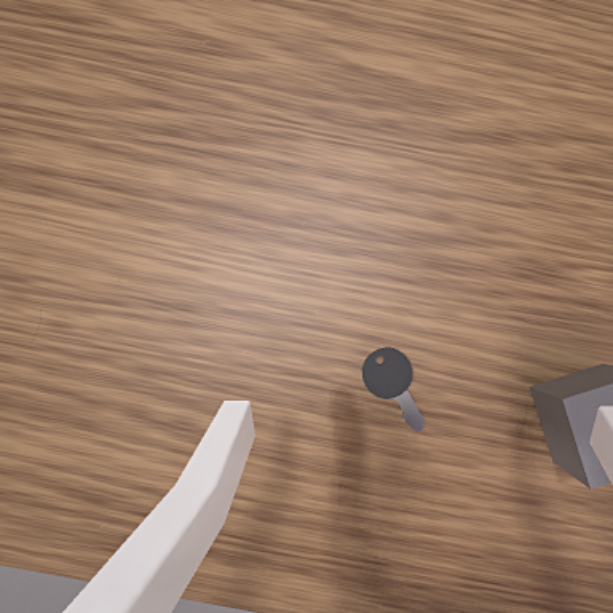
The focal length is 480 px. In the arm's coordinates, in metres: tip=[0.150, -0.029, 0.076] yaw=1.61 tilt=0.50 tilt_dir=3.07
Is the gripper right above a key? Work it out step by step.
Key: at (393, 382)
Where the gripper would land: (396, 382)
Offset right in the picture ≈ -0.001 m
Offset up in the picture ≈ 0.000 m
Picture right, in the arm's axes = (cos(yaw), sin(yaw)) = (cos(1.61), sin(1.61)) = (-0.039, 0.999)
Picture up, in the arm's axes = (-sin(yaw), cos(yaw)) = (-0.999, -0.039)
Move = offset right * picture right + offset up * picture up = -0.001 * (-0.039, 0.999) + 0.000 * (-0.999, -0.039) = (0.000, -0.001) m
New position = tip + move = (0.150, -0.029) + (0.000, -0.001) = (0.150, -0.030) m
Length of the move = sqrt(0.000^2 + (-0.001)^2) = 0.001 m
Lined up (within 0.02 m)? 0.001 < 0.02, so yes
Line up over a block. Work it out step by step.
Block: at (577, 412)
Where the gripper would land: (396, 382)
Offset right in the picture ≈ 0.067 m
Offset up in the picture ≈ -0.007 m
Picture right, in the arm's axes = (cos(yaw), sin(yaw)) = (cos(1.61), sin(1.61)) = (-0.039, 0.999)
Picture up, in the arm's axes = (-sin(yaw), cos(yaw)) = (-0.999, -0.039)
Move = offset right * picture right + offset up * picture up = 0.067 * (-0.039, 0.999) + (-0.007) * (-0.999, -0.039) = (0.004, 0.067) m
New position = tip + move = (0.150, -0.029) + (0.004, 0.067) = (0.154, 0.038) m
Length of the move = sqrt(0.004^2 + 0.067^2) = 0.067 m
Lined up already (within 0.02 m)? 0.067 >= 0.02, so no
